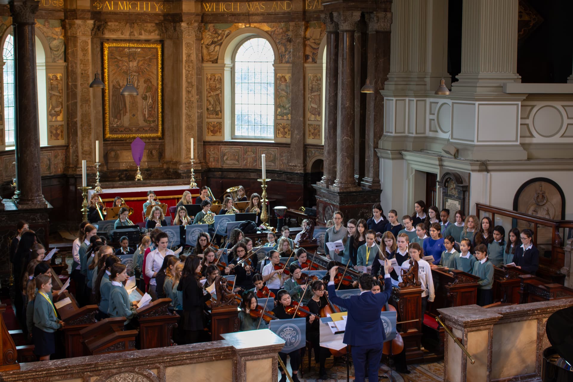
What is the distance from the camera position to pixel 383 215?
48.7 ft

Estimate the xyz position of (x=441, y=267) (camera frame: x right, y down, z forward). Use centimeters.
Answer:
(239, 118, 1130)

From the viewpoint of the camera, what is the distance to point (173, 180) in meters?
20.1

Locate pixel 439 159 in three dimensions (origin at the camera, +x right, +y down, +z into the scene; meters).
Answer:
(3.16, -0.65, 15.16)

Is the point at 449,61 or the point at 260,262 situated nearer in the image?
the point at 260,262

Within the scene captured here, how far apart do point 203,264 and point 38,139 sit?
5400mm

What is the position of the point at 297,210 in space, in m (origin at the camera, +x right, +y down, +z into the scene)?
(0.32, 0.54, 20.47)

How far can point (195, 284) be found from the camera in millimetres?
9430

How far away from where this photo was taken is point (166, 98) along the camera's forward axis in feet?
69.1

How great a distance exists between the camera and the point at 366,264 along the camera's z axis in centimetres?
1185

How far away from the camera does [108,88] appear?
20453mm

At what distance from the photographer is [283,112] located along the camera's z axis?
69.7 feet

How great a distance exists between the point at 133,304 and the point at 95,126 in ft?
36.0

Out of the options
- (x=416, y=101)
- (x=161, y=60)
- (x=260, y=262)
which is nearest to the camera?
(x=260, y=262)

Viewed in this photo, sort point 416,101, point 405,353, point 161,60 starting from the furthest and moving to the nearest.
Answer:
point 161,60 → point 416,101 → point 405,353

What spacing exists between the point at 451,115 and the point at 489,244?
3.85m

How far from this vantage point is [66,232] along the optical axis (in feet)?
63.8

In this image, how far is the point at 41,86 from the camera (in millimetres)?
19578

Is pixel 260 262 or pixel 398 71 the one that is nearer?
pixel 260 262

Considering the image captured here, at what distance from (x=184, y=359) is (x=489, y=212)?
8486 mm

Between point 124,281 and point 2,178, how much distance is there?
32.1 ft

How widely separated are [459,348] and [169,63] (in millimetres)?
14883

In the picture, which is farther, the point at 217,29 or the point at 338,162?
the point at 217,29
